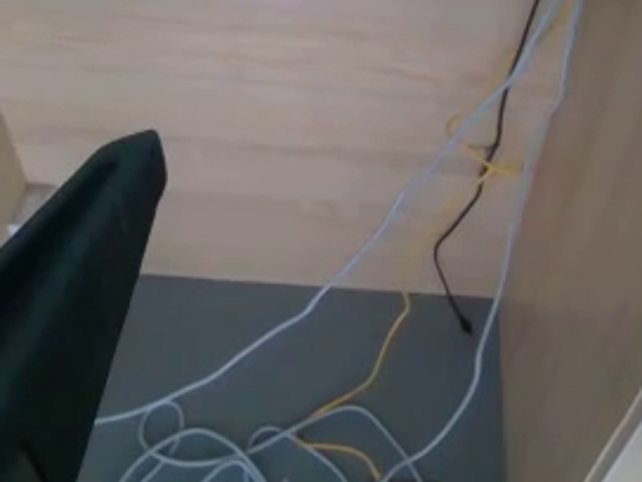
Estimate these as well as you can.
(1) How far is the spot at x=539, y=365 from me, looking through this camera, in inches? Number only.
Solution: 39.2
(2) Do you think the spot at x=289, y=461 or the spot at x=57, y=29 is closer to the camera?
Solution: spot at x=57, y=29
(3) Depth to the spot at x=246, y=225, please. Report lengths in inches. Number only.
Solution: 49.5
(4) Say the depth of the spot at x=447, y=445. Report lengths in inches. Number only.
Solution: 46.8
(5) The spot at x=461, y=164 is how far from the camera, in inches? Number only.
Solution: 43.5
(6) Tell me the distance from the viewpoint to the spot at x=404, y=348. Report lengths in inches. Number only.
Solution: 50.3
